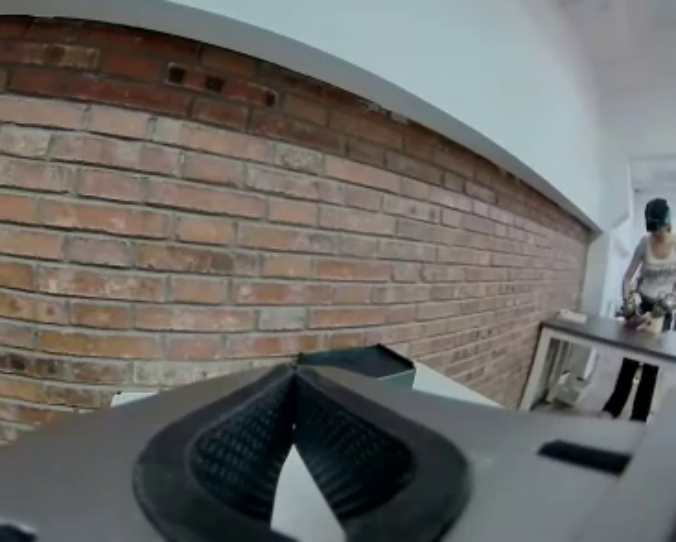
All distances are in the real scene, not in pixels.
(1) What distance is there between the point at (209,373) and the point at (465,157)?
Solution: 39.4 in
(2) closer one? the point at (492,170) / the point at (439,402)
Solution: the point at (439,402)
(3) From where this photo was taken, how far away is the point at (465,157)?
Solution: 35.2 in
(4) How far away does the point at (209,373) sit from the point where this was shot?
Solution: 21.3 in
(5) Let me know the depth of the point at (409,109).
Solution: 24.1 in
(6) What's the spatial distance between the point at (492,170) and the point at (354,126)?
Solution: 27.1 in
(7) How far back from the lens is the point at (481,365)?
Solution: 46.6 in
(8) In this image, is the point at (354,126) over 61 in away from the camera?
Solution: no
